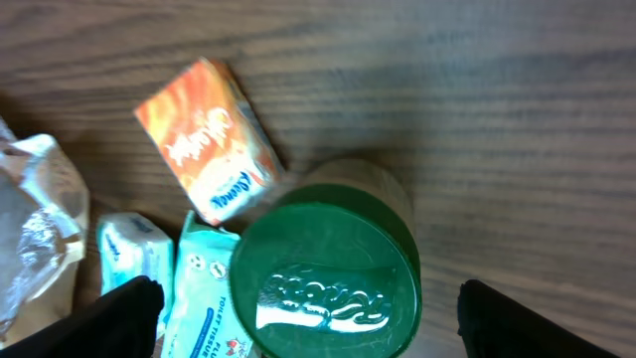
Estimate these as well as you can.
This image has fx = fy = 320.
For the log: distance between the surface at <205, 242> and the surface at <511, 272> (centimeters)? about 17.2 centimeters
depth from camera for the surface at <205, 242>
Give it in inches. about 7.5 inches
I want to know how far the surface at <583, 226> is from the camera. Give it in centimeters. about 15.9 centimeters
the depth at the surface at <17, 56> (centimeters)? about 21.6 centimeters
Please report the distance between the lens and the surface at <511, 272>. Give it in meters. about 0.172 meters
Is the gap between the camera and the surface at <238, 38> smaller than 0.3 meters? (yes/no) yes
